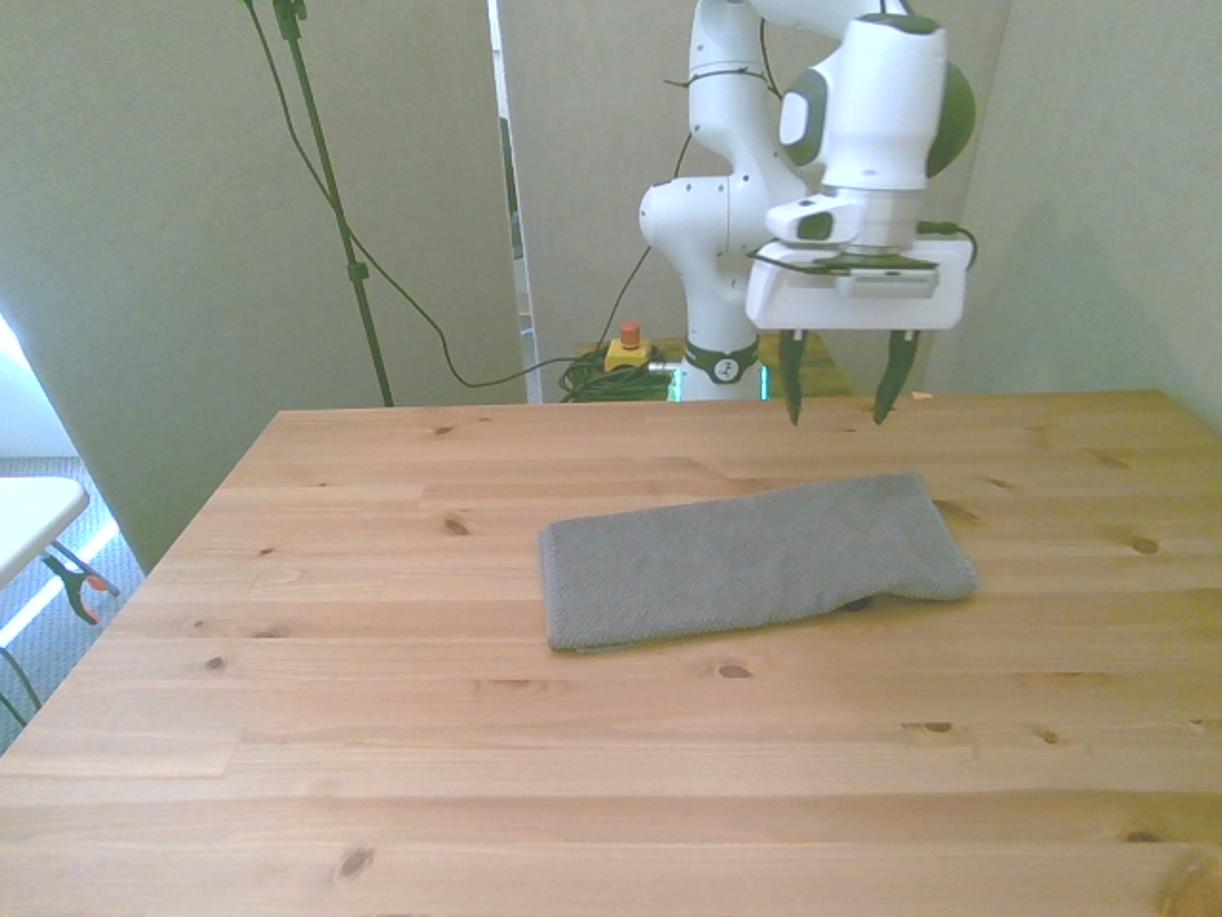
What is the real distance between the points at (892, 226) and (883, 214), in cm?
1.3
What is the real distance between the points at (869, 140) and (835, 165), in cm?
4.3
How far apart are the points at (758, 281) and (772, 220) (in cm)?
5.6
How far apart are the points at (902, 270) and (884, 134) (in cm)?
12.4
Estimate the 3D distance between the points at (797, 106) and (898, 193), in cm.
13.3
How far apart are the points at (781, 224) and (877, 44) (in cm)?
14.8
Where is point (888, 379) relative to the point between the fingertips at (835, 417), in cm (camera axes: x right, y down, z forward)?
4.4, -3.5, -2.7
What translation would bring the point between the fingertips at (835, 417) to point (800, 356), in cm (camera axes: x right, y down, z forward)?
-4.6, -5.5, -4.4
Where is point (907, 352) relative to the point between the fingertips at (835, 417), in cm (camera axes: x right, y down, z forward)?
5.8, -6.0, -3.8
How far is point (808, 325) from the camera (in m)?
0.68
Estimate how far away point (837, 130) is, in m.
0.63
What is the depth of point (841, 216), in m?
0.62
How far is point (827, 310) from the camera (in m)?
0.67
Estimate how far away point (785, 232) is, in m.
0.63
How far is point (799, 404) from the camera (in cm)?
72.0
